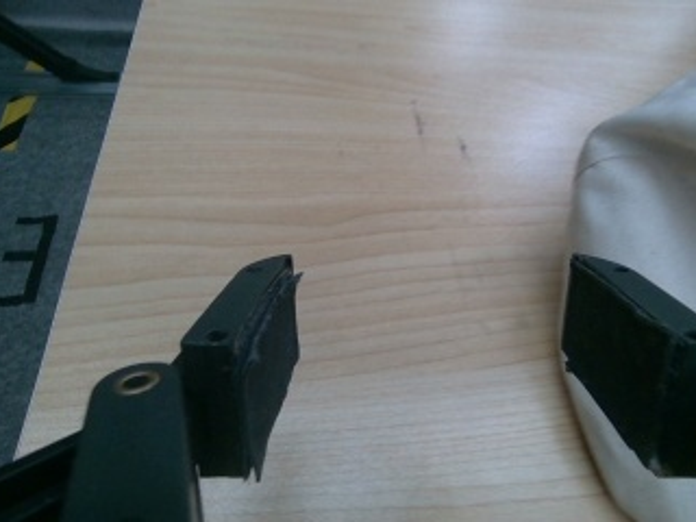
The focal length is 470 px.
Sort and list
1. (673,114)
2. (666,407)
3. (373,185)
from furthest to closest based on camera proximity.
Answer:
(373,185)
(673,114)
(666,407)

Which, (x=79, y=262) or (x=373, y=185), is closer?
(x=79, y=262)

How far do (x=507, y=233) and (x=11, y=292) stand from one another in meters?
0.997

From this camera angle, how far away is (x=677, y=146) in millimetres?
139

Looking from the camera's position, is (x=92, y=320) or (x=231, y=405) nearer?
(x=231, y=405)

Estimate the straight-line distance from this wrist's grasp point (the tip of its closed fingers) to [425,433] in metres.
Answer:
0.063

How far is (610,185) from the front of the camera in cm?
15.2

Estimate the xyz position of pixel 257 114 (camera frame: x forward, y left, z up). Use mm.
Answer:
(241, 45, 74)

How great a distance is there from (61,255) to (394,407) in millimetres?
1000

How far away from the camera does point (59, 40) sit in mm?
1255

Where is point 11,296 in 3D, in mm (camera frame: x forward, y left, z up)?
(913, 619, -67)

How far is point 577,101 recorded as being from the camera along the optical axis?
0.910ft

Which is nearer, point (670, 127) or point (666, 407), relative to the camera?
point (666, 407)

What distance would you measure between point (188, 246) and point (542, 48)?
269 mm

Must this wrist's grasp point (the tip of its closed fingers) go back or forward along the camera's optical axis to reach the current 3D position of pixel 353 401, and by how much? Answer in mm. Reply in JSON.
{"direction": "forward", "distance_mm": 44}

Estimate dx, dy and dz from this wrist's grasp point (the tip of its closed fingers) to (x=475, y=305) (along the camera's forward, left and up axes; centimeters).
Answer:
(7.0, -3.3, -1.0)

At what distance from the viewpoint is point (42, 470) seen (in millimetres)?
64

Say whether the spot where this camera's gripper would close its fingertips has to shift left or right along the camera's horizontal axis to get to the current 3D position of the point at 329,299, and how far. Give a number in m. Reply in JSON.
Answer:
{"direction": "left", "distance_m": 0.024}

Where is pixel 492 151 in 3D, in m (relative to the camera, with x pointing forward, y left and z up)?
(0.241, -0.075, 0.057)

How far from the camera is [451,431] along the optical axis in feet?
0.500

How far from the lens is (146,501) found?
0.161 feet

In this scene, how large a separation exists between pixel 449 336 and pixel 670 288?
0.243 feet

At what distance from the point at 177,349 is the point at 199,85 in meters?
0.151

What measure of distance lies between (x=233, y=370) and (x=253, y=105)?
202 mm

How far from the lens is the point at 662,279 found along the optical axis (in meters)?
0.140

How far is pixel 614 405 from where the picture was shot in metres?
0.079

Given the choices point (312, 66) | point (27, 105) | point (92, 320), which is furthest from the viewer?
point (27, 105)
